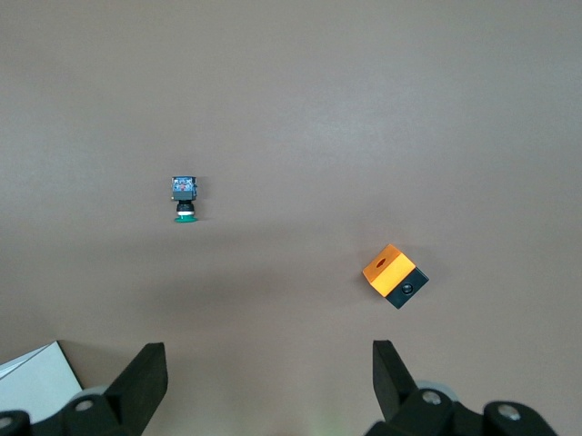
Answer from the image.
### Give me the range from the camera to point column 464, row 136.
A) 0.362m
B) 1.641m
C) 0.599m
D) 0.992m
C)

### Along the viewing direction, how far away is point column 139, row 289?
A) 0.389m
B) 0.646m
C) 0.235m
B)

### So how far away from us is point column 557, row 49 in this picture?
A) 0.577m
B) 0.279m
A)

### Measure the straight-line distance from point column 25, row 379 to point column 464, row 136.
A) 1.453m
B) 0.839m
B)

